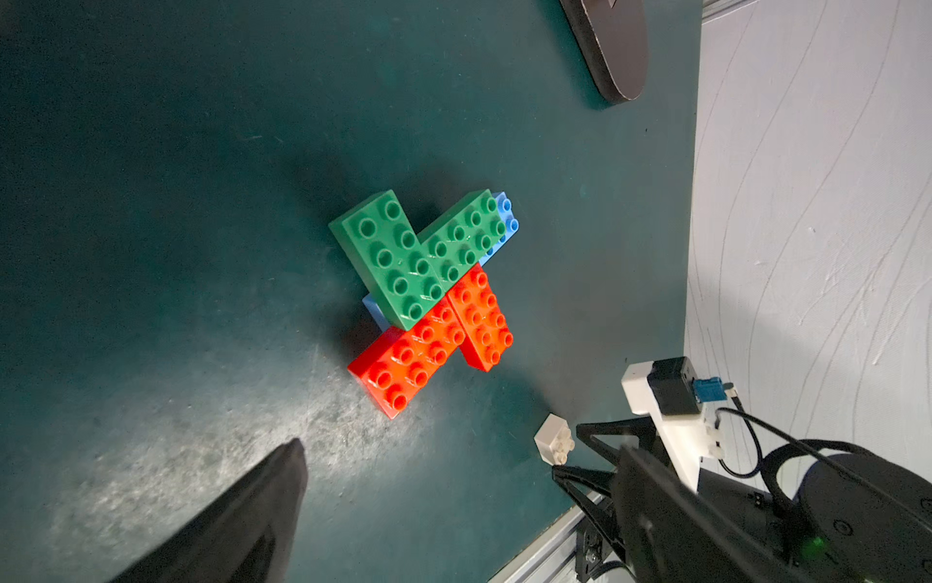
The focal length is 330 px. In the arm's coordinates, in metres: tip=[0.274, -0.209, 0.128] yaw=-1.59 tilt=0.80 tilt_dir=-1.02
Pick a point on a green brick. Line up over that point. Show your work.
Green brick: at (380, 244)
Going straight down, the gripper lands at: (326, 369)
Offset right in the picture ≈ 0.015 m
Offset up in the picture ≈ 0.064 m
Picture right, in the arm's axes = (cos(yaw), sin(yaw)) = (cos(-1.59), sin(-1.59)) = (-0.019, -1.000)
Picture up, in the arm's axes = (-sin(yaw), cos(yaw)) = (1.000, -0.019)
Move = offset right * picture right + offset up * picture up = 0.015 * (-0.019, -1.000) + 0.064 * (1.000, -0.019) = (0.064, -0.016) m
Target = tip + move = (0.274, -0.209) + (0.064, -0.016) = (0.338, -0.225) m
Distance to move = sqrt(0.064^2 + (-0.016)^2) = 0.066 m
Already lined up (within 0.02 m)? 0.066 >= 0.02, so no
